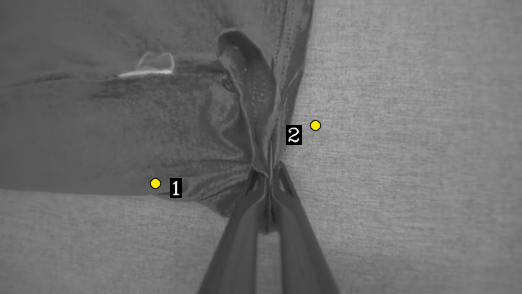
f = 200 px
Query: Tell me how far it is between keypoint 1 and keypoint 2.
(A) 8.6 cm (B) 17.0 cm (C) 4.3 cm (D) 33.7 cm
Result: A
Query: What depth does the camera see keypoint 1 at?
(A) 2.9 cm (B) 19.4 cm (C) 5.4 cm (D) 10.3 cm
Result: D
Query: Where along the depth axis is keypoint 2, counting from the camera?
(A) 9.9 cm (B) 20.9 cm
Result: A
